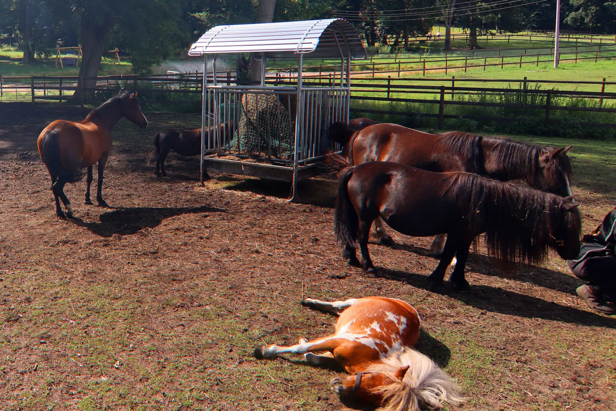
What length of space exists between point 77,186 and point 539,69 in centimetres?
3315

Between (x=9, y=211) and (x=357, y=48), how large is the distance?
6.46m

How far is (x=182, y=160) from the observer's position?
10852 mm

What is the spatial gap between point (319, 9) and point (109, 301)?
122 ft

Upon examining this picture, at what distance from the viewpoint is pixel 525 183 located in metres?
5.12

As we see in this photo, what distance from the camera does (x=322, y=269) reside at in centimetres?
493

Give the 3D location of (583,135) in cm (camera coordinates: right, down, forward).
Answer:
(846, -215, 1405)

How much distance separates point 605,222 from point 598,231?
0.18 m

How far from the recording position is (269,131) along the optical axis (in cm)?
812

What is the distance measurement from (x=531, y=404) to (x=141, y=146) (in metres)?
10.9

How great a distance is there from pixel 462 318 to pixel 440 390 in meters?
1.38

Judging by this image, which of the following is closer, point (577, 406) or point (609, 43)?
point (577, 406)

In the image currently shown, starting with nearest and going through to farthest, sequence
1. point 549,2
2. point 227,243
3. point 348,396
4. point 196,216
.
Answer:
point 348,396
point 227,243
point 196,216
point 549,2

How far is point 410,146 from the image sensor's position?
588 cm

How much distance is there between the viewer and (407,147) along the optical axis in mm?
5883

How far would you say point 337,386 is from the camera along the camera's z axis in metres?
2.71

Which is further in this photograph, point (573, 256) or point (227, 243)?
point (227, 243)

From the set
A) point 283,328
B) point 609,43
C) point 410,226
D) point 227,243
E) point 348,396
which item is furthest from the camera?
point 609,43

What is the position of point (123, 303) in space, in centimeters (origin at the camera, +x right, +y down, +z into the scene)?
(-163, 86, 404)

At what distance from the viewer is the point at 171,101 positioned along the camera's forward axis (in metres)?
18.6

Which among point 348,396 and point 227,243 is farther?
point 227,243

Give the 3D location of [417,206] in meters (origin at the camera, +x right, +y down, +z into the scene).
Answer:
(1.03, 0.01, 4.31)

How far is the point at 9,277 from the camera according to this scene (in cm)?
450
